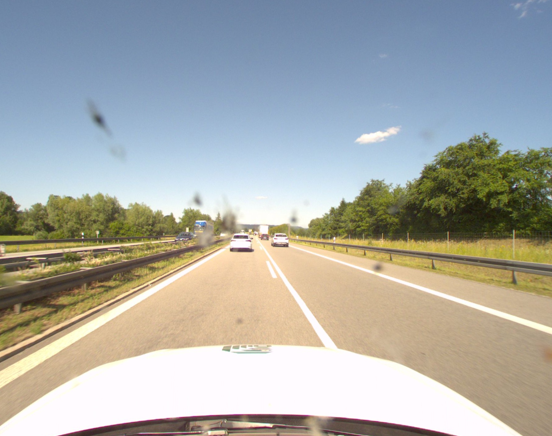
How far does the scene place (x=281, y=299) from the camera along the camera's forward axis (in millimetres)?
6753

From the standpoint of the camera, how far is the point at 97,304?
18.6ft

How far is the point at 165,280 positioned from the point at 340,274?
6.06 meters

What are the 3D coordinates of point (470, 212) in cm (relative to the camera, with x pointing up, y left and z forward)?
(65, -2907, 4963)

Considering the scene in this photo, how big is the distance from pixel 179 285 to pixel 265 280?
2.62m

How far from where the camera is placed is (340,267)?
13.3 m

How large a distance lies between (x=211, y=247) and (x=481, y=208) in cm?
3947

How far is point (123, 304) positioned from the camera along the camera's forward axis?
19.7 feet

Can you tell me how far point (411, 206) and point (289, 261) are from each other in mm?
54099

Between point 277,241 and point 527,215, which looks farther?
point 527,215

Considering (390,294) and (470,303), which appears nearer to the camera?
(470,303)

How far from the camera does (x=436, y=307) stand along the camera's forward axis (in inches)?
250

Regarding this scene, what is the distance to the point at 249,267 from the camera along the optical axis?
12968 millimetres

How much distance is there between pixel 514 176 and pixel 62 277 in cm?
4917

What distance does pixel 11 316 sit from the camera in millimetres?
4351

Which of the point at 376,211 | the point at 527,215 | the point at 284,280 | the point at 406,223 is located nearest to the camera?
the point at 284,280

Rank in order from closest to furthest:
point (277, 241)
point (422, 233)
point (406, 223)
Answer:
point (277, 241) < point (422, 233) < point (406, 223)

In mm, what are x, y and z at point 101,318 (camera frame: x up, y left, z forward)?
(-1756, 3110, 4972)

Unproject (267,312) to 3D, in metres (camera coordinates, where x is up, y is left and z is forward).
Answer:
(-1.78, 0.19, 5.72)

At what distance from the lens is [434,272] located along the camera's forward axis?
40.4 ft

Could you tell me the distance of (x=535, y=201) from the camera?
40.3m

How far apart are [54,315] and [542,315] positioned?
342 inches

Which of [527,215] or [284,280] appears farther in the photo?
[527,215]
